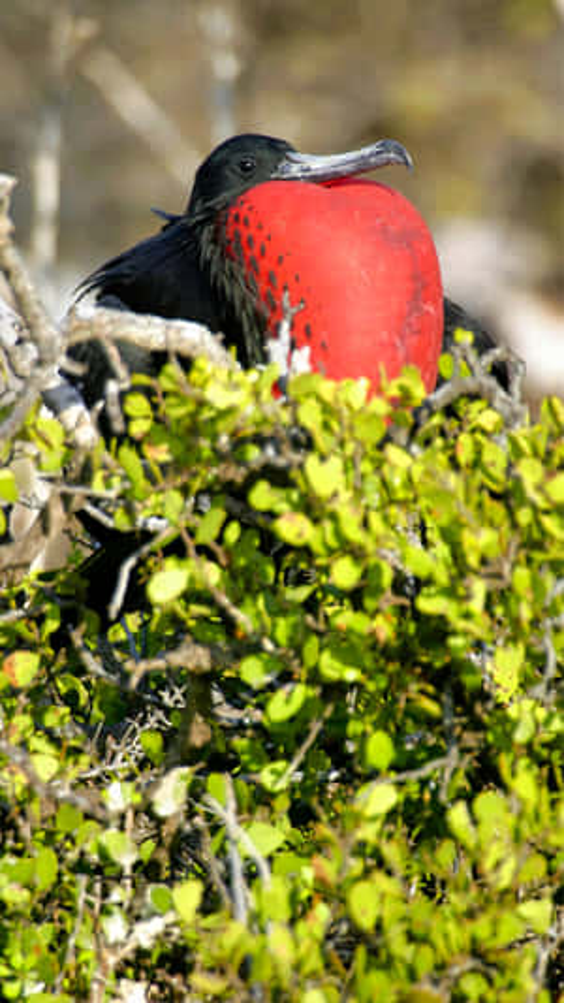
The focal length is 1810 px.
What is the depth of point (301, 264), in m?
1.429
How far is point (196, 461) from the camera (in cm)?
113.0
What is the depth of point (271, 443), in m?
1.139
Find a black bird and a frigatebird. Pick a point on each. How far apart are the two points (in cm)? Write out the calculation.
Black bird: pixel (211, 286), depth ≈ 153.1 cm
Frigatebird: pixel (282, 262), depth ≈ 144.5 cm
Gap in the image plane ≈ 6.1 cm
Depth gap = 153.1 - 144.5 = 8.6 cm
Straight-line distance = √(gap in the image plane² + depth gap²) = √(6.1² + 8.6²) = 10.5 cm
